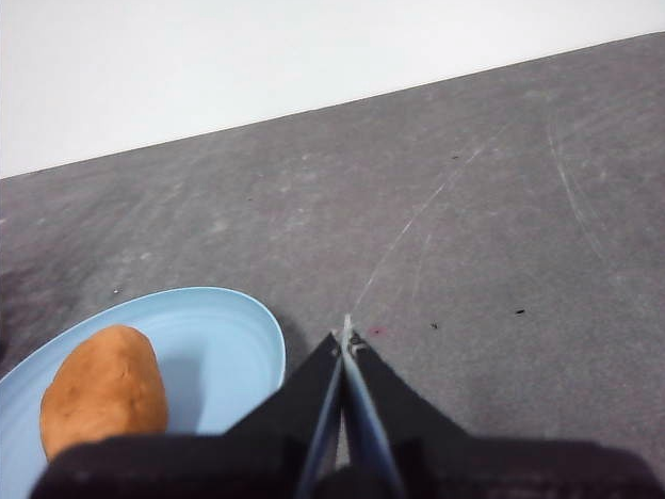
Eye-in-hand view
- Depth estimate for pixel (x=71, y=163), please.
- Pixel (x=71, y=163) sits about 81.3 centimeters away.
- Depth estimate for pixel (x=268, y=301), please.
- Pixel (x=268, y=301) sits about 36.7 centimeters away.
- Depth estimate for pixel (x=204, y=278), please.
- Pixel (x=204, y=278) sits about 41.5 centimeters away.
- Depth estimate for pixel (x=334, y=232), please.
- Pixel (x=334, y=232) sits about 42.7 centimeters away.
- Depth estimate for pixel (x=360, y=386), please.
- Pixel (x=360, y=386) sits about 9.7 centimeters away.
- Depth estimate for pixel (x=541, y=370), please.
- Pixel (x=541, y=370) sits about 25.6 centimeters away.
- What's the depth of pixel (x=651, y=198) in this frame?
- Approximately 35.8 centimeters.
